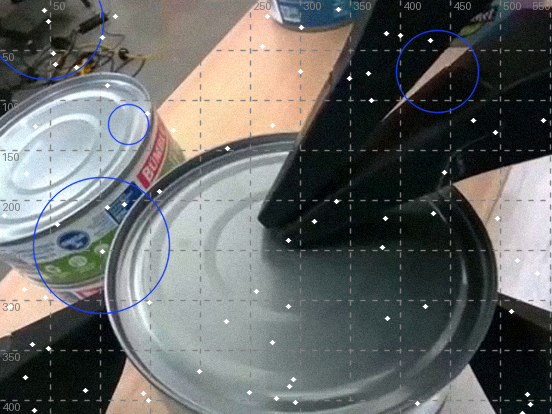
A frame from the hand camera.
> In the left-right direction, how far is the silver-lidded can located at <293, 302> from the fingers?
Left by 0.2 cm
